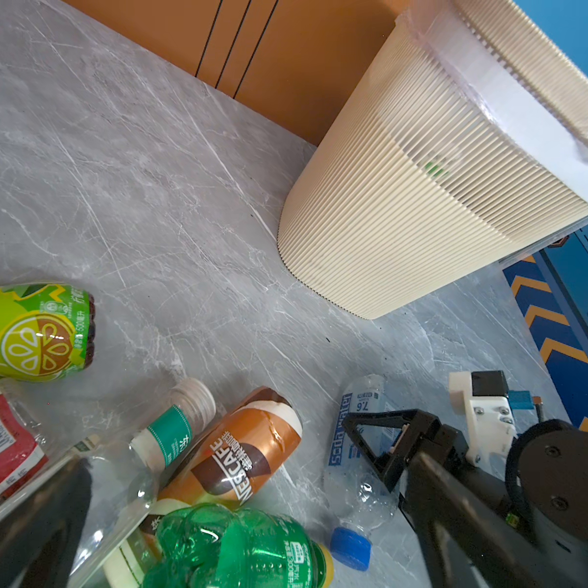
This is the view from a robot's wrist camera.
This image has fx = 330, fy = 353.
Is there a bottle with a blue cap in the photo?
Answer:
Yes, a clear bottle near the gripper has a blue cap.
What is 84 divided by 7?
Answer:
12
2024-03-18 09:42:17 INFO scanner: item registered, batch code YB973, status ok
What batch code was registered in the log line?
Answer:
The batch code was YB973.
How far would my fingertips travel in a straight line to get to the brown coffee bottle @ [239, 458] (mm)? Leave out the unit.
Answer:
163
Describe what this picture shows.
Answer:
Several plastic drink bottles lie on a grey marbled surface near a cream ribbed bin, with a black robotic gripper at one of them.
